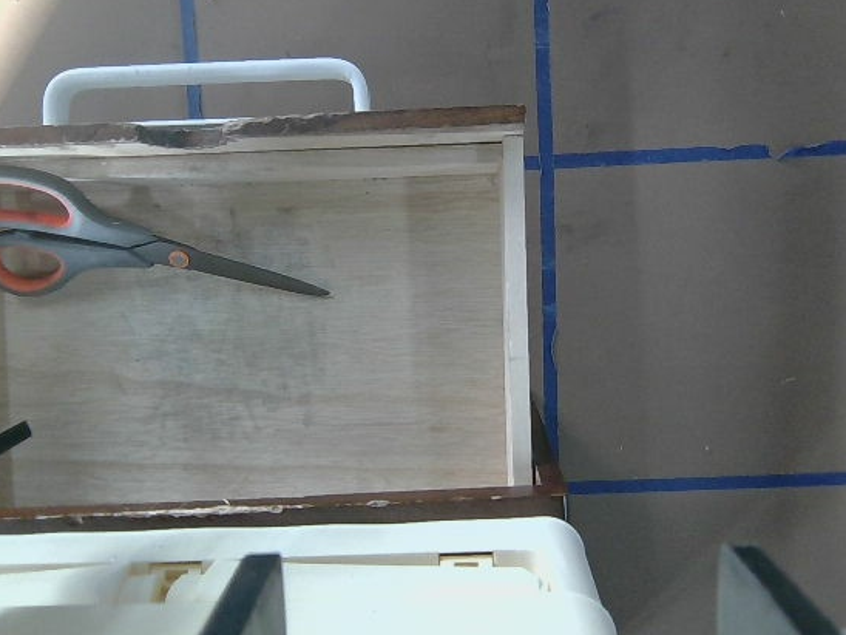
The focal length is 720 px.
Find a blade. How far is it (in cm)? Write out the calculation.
Position in the image: (156, 254)
Opposite edges: (140, 247), (307, 282)
Apparent span = √((307 - 140)² + (282 - 247)²) = 171 px
Real span ≈ 8.8 cm
Depth = focal length × real span / apparent span = 720 × 8.8 / 171 = 37.1 cm
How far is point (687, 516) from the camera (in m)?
0.527
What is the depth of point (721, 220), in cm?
49.7
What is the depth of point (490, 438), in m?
0.399
